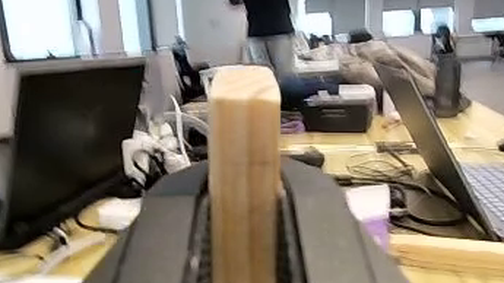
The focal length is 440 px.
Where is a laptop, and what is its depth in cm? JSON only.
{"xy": [75, 113], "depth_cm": 67.9}
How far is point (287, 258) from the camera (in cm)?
7.2
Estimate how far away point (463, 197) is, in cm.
58.8
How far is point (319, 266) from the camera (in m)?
0.065
